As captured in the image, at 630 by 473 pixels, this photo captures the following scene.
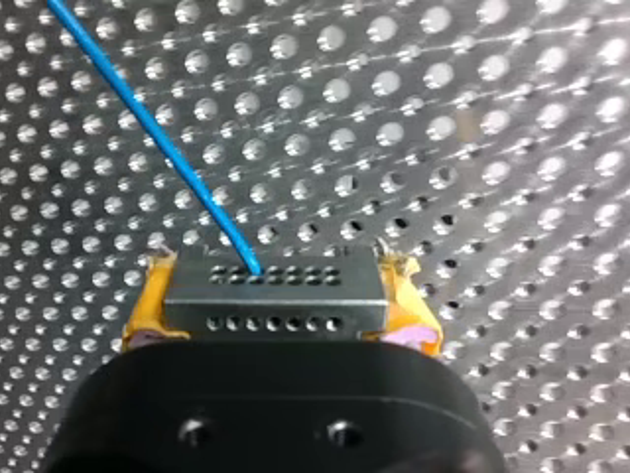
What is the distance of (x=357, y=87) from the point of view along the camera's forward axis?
0.241 metres

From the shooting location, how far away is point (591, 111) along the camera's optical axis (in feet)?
0.740

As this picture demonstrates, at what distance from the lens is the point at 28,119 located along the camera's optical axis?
0.945 feet

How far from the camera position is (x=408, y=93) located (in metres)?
0.237

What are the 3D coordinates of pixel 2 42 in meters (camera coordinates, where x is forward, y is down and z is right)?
(0.278, -0.093, -0.149)

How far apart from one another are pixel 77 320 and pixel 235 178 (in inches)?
5.18

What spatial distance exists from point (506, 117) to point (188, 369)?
18.7 centimetres

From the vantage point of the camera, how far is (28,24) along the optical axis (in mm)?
272

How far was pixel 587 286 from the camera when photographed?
25.0 centimetres

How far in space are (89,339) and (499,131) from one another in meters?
0.238

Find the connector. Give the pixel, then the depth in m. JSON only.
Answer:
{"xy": [272, 296], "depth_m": 0.112}

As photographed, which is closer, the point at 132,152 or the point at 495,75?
the point at 495,75

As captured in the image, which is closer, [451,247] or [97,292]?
[451,247]

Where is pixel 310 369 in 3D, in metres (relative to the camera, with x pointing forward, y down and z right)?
(0.082, 0.019, -0.001)

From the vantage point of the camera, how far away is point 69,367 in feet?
1.103

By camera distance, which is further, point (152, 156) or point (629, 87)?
point (152, 156)

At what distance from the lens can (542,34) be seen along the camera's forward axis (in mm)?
220

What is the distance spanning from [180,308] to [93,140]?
19.8cm
